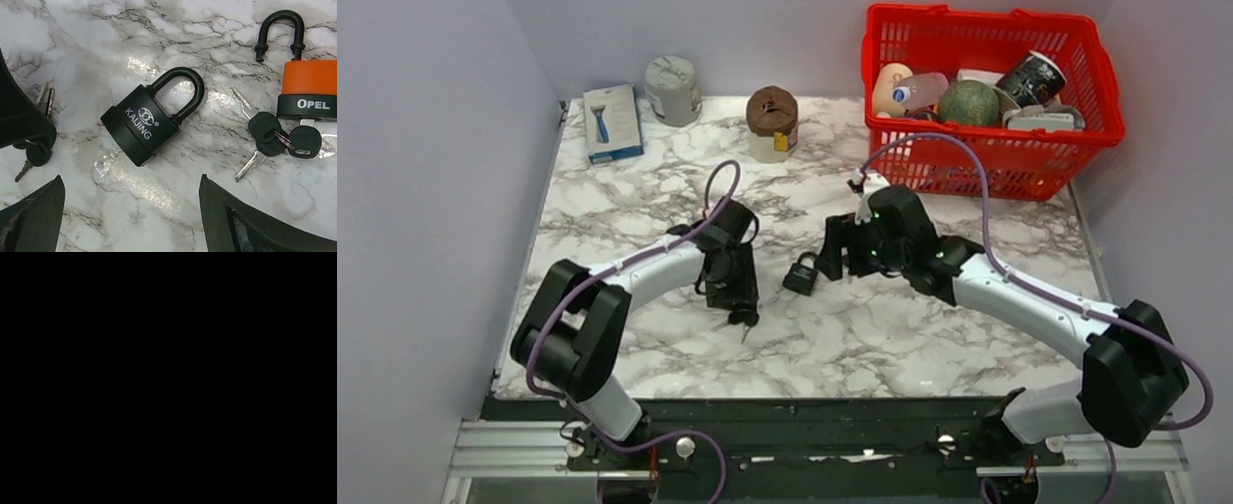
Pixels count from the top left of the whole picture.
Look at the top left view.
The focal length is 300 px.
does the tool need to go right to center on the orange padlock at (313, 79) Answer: Yes
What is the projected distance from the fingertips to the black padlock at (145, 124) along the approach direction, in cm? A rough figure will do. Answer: 9 cm
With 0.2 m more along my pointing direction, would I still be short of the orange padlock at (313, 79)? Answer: No
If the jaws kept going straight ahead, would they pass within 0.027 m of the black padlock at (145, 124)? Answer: No
